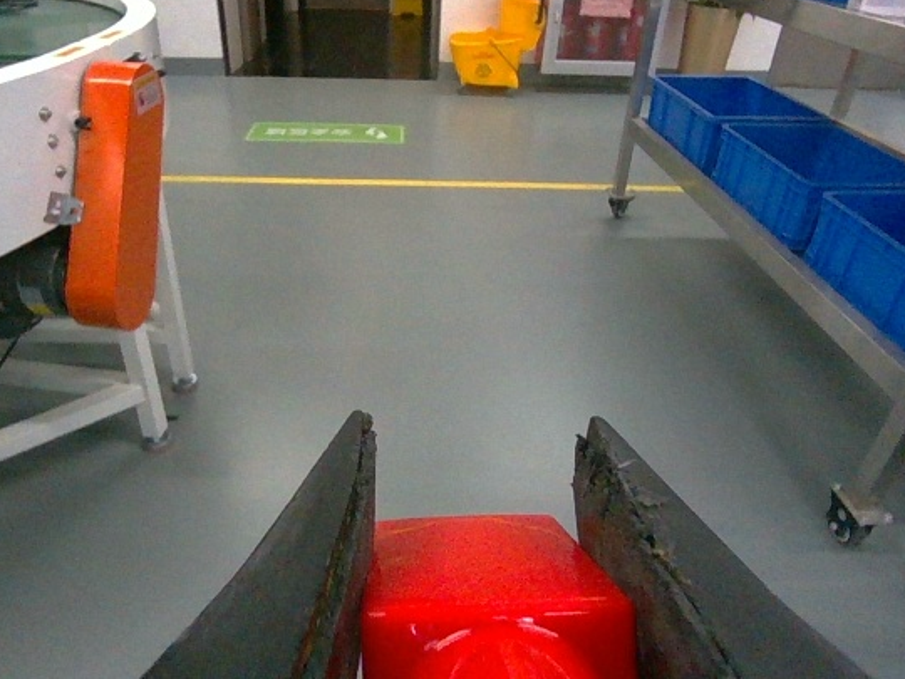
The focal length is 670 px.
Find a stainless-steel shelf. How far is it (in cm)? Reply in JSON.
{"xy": [800, 20], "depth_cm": 144.6}
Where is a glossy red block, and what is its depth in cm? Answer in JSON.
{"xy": [496, 596], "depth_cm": 7.8}
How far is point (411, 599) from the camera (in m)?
0.079
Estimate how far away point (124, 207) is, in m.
1.094
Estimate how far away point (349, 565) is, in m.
0.074
